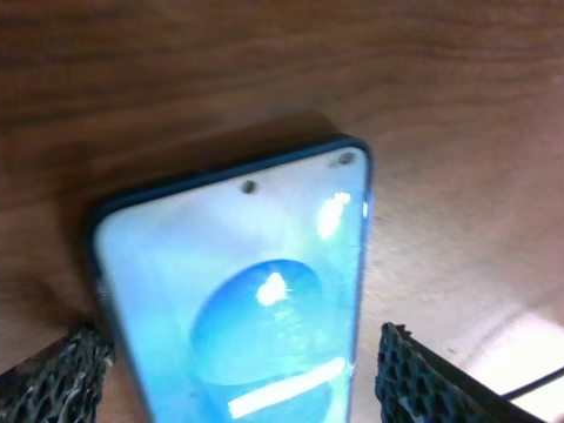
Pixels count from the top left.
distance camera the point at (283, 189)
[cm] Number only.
9.6
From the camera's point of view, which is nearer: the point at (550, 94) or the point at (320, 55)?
point at (320, 55)
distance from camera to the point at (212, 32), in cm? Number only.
7.9
